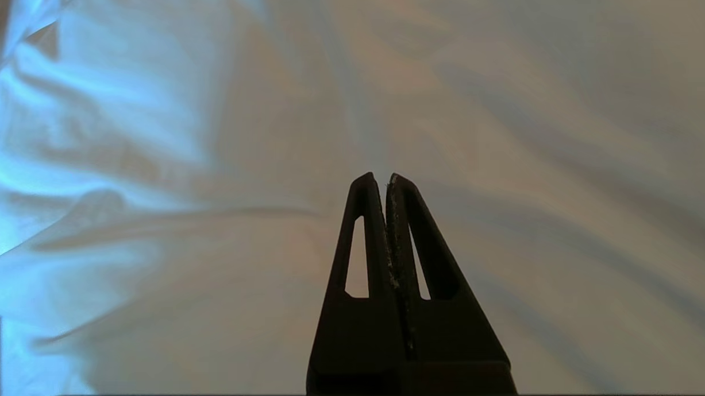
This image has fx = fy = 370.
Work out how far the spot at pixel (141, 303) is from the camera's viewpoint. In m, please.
0.280 meters or so.
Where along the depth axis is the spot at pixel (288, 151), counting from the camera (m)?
0.228 meters.
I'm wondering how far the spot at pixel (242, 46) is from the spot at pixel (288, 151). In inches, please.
Somewhere around 3.4 inches.
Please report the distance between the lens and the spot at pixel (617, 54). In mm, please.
The spot at pixel (617, 54) sits about 167 millimeters away.
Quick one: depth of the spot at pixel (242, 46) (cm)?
Depth: 25.4 centimeters.
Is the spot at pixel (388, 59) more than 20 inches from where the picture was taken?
No
